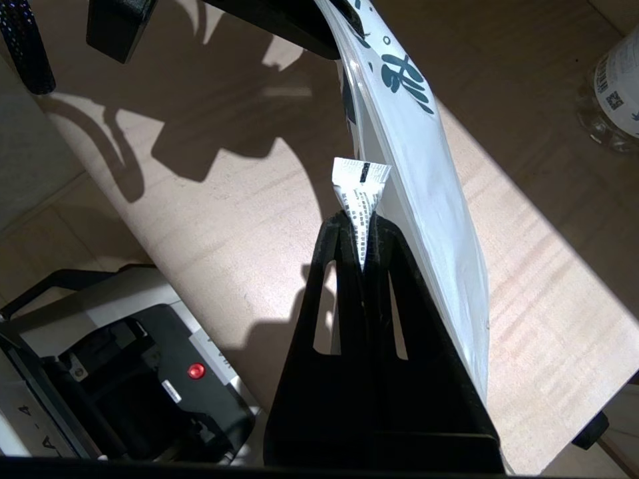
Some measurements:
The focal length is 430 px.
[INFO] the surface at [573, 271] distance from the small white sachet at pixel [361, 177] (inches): 8.6
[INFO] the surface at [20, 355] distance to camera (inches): 13.7
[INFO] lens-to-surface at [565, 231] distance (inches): 10.8
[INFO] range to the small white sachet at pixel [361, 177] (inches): 4.5
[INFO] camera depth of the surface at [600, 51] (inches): 12.2
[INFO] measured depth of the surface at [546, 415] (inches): 9.7
